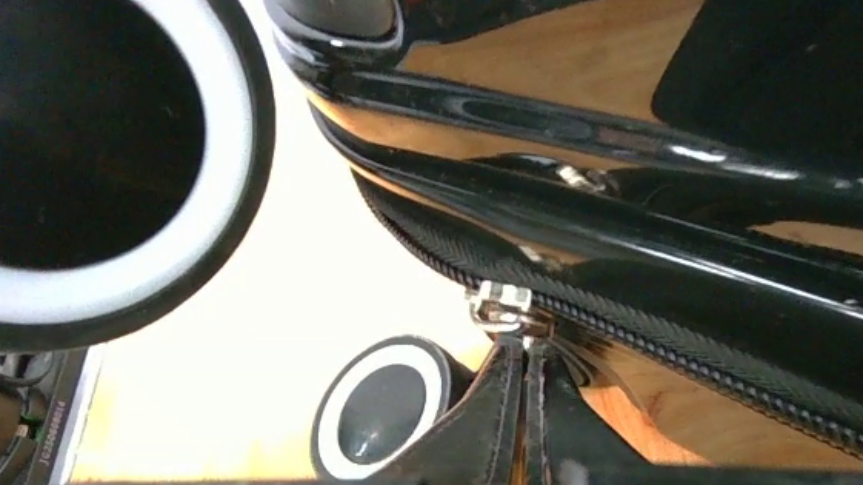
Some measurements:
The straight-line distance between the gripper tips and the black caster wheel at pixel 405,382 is 6cm.
